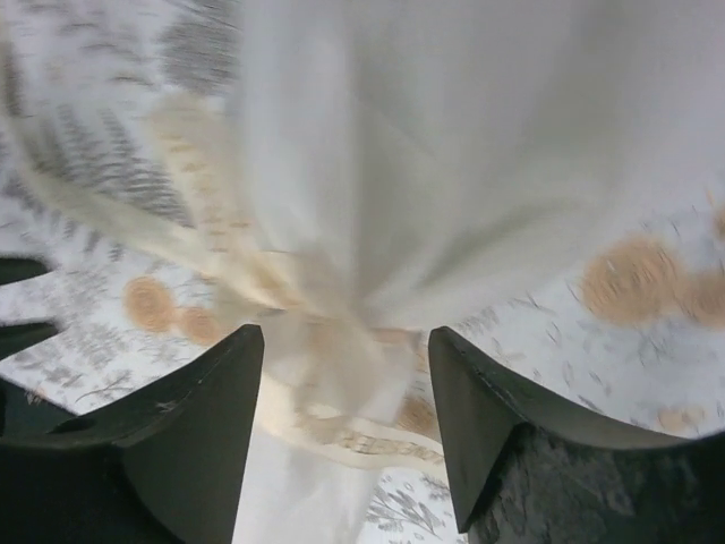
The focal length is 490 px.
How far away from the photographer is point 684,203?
235 millimetres

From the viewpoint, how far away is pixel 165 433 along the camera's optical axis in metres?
0.072

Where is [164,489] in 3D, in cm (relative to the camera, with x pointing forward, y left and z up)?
(7.1, 2.9, -3.2)

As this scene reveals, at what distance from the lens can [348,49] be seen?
19.1cm

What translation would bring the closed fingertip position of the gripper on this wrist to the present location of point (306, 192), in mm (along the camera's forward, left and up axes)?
(49, 17, 52)

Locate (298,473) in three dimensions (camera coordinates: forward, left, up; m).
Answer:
(0.232, 0.031, -0.096)

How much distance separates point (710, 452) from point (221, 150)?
208 mm

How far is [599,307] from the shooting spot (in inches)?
10.06

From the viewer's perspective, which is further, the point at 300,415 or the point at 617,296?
the point at 617,296

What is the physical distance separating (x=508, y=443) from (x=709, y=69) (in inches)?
8.92

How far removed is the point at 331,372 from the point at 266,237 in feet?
0.208

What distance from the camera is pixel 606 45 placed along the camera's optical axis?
229mm

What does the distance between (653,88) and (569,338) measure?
12.6 cm

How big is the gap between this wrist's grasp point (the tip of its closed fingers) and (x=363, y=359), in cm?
6.1

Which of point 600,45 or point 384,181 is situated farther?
point 600,45

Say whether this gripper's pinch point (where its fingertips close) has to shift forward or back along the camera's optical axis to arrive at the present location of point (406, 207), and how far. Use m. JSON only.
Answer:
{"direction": "forward", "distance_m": 0.052}

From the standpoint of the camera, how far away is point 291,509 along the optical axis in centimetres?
24.4

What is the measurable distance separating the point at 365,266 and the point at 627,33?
0.529ft

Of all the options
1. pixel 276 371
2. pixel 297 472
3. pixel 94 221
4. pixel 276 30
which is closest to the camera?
pixel 276 30

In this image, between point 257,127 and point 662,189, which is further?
point 662,189

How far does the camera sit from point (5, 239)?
1.142ft

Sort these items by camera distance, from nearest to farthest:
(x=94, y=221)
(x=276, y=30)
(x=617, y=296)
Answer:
(x=276, y=30)
(x=617, y=296)
(x=94, y=221)

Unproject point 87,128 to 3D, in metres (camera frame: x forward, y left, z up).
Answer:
(0.309, 0.177, 0.092)

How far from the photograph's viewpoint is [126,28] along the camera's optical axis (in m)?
0.287

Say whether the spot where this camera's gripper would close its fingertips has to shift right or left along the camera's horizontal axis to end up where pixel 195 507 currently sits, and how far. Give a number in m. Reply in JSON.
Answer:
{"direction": "left", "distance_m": 0.024}

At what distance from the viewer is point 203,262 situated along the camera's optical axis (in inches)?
12.16

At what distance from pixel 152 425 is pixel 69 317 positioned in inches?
13.05
